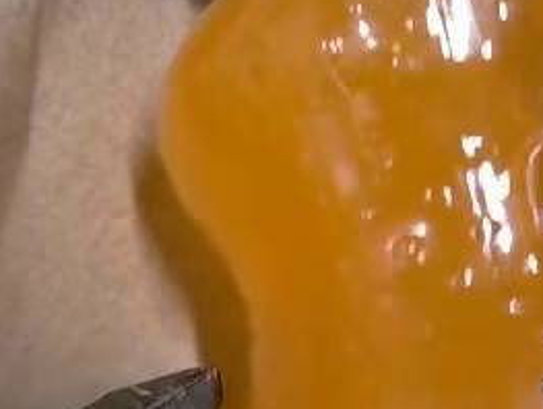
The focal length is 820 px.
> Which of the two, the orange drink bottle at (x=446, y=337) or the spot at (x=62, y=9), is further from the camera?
The spot at (x=62, y=9).
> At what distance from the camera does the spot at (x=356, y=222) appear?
Around 8.5 cm.
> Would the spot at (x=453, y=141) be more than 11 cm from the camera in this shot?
No.
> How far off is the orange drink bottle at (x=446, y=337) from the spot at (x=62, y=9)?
Around 7.2 cm.
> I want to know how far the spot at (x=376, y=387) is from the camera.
Around 7.7 cm.
